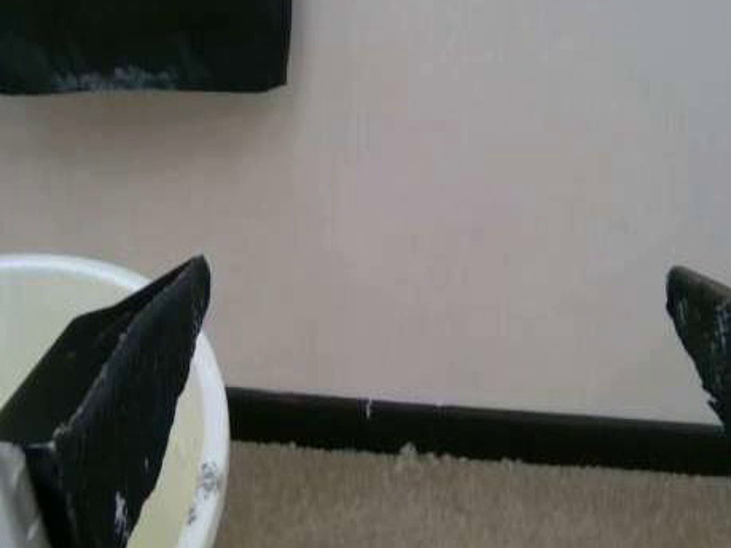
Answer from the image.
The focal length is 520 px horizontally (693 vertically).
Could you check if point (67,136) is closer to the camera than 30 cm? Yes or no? no
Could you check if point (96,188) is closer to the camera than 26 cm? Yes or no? no
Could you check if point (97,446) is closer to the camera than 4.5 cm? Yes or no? no
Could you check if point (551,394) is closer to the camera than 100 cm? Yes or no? yes
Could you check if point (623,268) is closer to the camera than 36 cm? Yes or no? no
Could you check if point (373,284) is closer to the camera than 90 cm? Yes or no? yes
